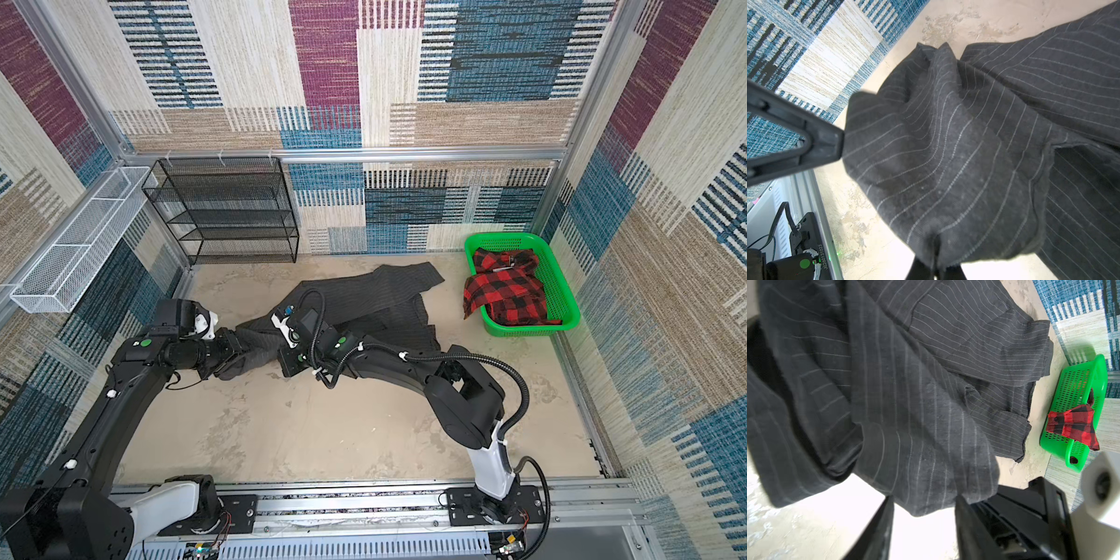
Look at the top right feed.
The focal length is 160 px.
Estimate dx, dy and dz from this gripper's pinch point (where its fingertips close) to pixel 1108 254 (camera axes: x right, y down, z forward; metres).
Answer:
(0.151, 0.043, 0.040)

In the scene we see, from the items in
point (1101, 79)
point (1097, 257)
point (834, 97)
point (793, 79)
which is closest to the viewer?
point (1097, 257)

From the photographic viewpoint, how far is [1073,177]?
156 millimetres

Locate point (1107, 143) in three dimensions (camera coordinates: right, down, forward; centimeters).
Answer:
(17.4, 0.3, 15.4)

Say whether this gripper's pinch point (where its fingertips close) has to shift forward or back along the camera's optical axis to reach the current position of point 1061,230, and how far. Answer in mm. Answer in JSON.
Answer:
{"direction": "forward", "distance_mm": 55}

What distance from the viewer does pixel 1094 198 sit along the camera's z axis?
0.485 feet

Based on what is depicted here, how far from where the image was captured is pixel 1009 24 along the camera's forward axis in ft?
0.848

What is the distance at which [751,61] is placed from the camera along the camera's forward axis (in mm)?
318

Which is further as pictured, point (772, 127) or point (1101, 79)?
point (772, 127)

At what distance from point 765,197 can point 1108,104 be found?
73.2 cm

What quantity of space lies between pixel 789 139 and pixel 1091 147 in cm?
62.7

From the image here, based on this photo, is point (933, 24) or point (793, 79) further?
point (793, 79)

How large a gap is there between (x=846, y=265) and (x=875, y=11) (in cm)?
51.3

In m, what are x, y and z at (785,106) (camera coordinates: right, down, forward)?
(-0.060, -0.013, 0.064)

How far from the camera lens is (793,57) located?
1.148ft

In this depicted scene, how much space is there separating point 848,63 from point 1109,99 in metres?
0.510

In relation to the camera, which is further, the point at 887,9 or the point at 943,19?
the point at 887,9

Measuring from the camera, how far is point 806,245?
0.313m

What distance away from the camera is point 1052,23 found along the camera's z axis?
0.227m

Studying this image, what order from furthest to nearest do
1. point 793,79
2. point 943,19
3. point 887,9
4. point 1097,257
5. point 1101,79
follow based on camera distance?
1. point 887,9
2. point 793,79
3. point 943,19
4. point 1101,79
5. point 1097,257

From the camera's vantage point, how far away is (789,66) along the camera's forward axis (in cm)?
35.6

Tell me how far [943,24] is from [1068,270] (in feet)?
1.315

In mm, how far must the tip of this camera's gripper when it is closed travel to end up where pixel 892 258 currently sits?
195

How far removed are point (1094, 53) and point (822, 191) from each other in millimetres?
504

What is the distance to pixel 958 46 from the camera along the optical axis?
29.5cm

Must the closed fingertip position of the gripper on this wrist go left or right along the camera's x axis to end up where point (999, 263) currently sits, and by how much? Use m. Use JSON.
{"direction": "right", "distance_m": 0.075}

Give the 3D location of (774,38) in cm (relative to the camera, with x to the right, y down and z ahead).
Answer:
(-31.9, -19.1, 31.8)
